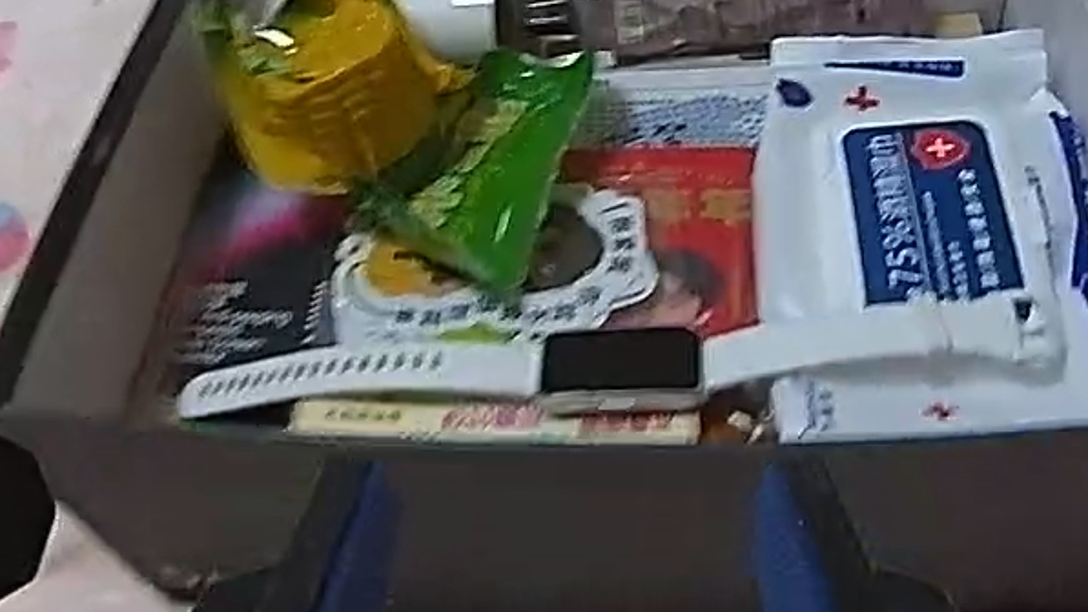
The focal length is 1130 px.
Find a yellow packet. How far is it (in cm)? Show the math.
Pixel: (328, 91)
Edges: (233, 132), (398, 8)
Size in the image = √((398 - 233)² + (132 - 8)²) = 206 px
True size ≈ 6.5 cm
Depth = focal length × true size / size in the image = 1130 × 6.5 / 206 = 35.7 cm
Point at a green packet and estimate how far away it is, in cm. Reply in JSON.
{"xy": [471, 199], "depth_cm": 33.9}
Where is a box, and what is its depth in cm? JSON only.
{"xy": [562, 536], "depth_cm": 24.8}
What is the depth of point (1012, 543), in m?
0.241
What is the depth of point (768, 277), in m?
0.303
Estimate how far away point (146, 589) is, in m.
0.318
